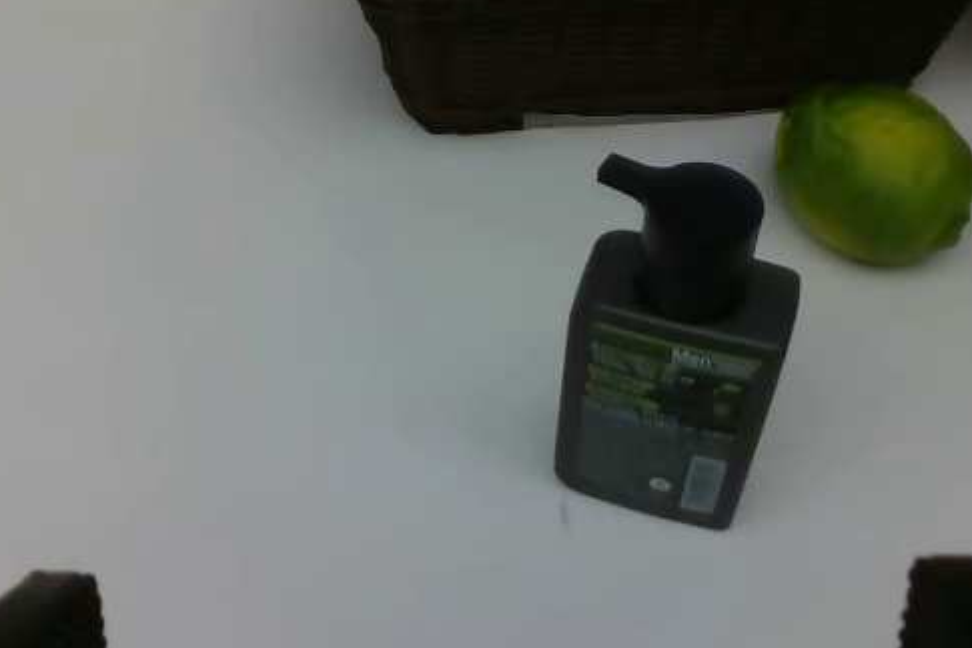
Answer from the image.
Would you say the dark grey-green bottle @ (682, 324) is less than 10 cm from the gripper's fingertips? No.
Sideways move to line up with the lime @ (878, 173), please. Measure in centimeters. Right: 15.3 cm.
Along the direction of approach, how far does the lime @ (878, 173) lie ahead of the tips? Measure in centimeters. 34.0 cm.
